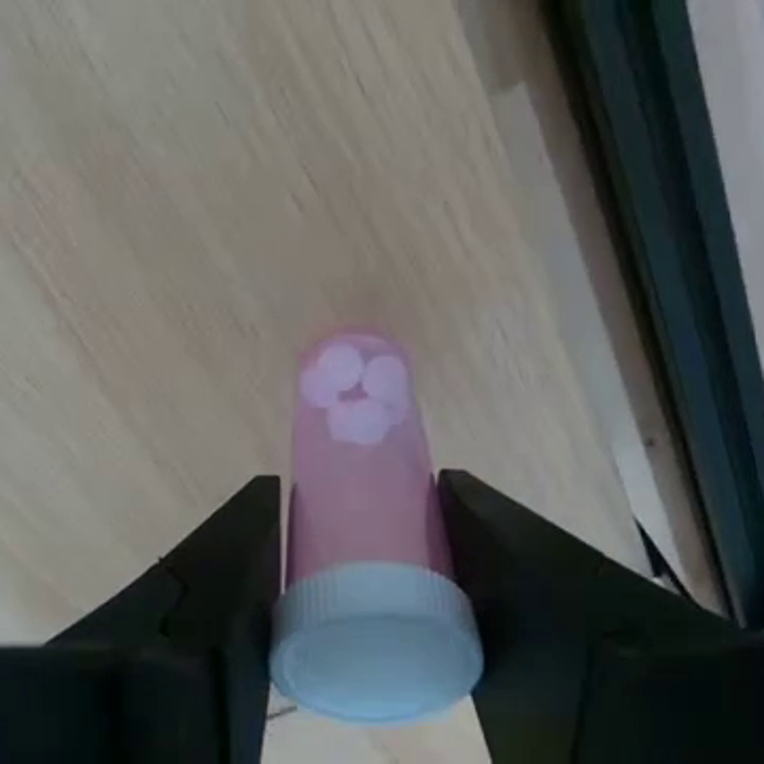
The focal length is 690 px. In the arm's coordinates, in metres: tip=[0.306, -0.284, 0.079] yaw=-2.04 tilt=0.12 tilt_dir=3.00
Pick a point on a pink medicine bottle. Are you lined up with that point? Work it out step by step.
Pink medicine bottle: at (357, 489)
Spot straight below the gripper: (350, 502)
Offset right in the image ~ -0.001 m
Offset up in the image ~ 0.012 m
Image right, in the arm's axes = (cos(yaw), sin(yaw)) = (cos(-2.04), sin(-2.04)) = (-0.452, -0.892)
Image up, in the arm's axes = (-sin(yaw), cos(yaw)) = (0.892, -0.452)
Move = offset right * image right + offset up * image up = -0.001 * (-0.452, -0.892) + 0.012 * (0.892, -0.452) = (0.011, -0.005) m
New position = tip + move = (0.306, -0.284) + (0.011, -0.005) = (0.317, -0.289) m
Length of the move = sqrt(0.011**2 + (-0.005)**2) = 0.012 m
Lined up (within 0.02 m)? 0.012 < 0.02, so yes
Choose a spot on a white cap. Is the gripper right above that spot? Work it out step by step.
White cap: at (376, 635)
Spot straight below the gripper: (350, 502)
Offset right in the image ~ -0.001 m
Offset up in the image ~ 0.007 m, ignoring height (the point only appears below the landing spot because of the viewpoint)
Image right, in the arm's axes = (cos(yaw), sin(yaw)) = (cos(-2.04), sin(-2.04)) = (-0.452, -0.892)
Image up, in the arm's axes = (-sin(yaw), cos(yaw)) = (0.892, -0.452)
Move = offset right * image right + offset up * image up = -0.001 * (-0.452, -0.892) + 0.007 * (0.892, -0.452) = (0.007, -0.002) m
New position = tip + move = (0.306, -0.284) + (0.007, -0.002) = (0.313, -0.286) m
Length of the move = sqrt(0.007**2 + (-0.002)**2) = 0.007 m
Lined up (within 0.02 m)? 0.007 < 0.02, so yes
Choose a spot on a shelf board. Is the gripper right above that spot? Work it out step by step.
Shelf board: at (26, 319)
Spot straight below the gripper: (350, 502)
Offset right in the image ~ -0.059 m
Offset up in the image ~ 0.018 m
Image right, in the arm's axes = (cos(yaw), sin(yaw)) = (cos(-2.04), sin(-2.04)) = (-0.452, -0.892)
Image up, in the arm's axes = (-sin(yaw), cos(yaw)) = (0.892, -0.452)
Move = offset right * image right + offset up * image up = -0.059 * (-0.452, -0.892) + 0.018 * (0.892, -0.452) = (0.043, 0.044) m
New position = tip + move = (0.306, -0.284) + (0.043, 0.044) = (0.349, -0.240) m
Length of the move = sqrt(0.043**2 + 0.044**2) = 0.062 m
Lined up (within 0.02 m)? 0.062 >= 0.02, so no
